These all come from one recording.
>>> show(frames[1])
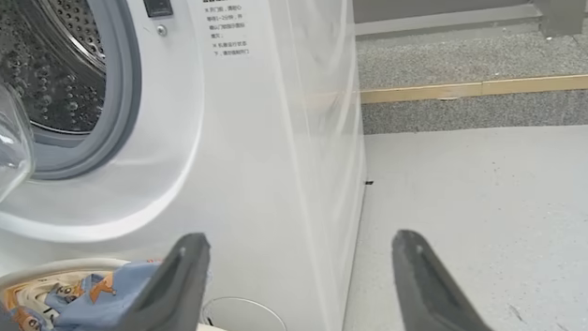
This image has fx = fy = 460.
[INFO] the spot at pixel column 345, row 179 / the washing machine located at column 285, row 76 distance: 12.5 in
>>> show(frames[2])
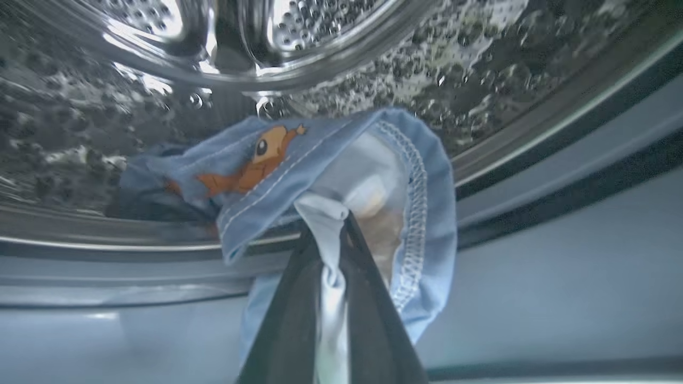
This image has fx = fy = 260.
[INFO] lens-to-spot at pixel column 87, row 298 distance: 5.3 in
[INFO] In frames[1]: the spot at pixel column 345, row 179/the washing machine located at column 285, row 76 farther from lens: the spot at pixel column 345, row 179
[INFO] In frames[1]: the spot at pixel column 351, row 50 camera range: 29.3 in
